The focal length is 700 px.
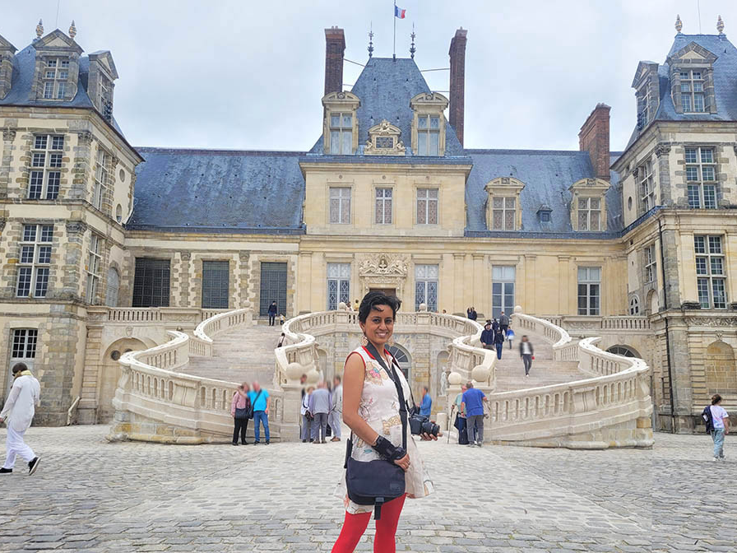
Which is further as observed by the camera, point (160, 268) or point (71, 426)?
point (160, 268)

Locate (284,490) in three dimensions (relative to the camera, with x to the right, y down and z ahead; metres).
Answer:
(-1.02, 2.60, 8.51)

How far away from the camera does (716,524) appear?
6807mm

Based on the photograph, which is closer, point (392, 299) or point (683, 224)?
point (392, 299)

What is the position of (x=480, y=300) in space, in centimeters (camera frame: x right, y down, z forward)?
(523, 113, 3235)

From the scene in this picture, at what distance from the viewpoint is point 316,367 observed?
21.3 m

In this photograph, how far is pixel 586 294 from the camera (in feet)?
109

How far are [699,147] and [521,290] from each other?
9761 mm

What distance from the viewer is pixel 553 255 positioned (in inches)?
1305

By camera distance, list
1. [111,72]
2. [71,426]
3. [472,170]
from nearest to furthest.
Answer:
[71,426] < [111,72] < [472,170]

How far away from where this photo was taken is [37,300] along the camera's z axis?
27834 millimetres

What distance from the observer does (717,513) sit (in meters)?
7.47

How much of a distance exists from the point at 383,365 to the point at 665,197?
27.3 metres

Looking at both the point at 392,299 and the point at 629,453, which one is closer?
the point at 392,299

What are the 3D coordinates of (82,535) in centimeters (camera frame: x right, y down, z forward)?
(-246, 223, 607)

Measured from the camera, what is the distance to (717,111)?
29.4m

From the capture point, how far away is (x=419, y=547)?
5.62 m

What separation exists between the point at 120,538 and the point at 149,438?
1064 centimetres

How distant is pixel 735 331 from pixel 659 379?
3.51 metres

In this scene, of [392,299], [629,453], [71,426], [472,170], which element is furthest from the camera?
[472,170]

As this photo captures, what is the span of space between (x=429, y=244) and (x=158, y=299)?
513 inches

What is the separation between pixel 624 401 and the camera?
16159 millimetres

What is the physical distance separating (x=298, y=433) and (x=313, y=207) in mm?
17905
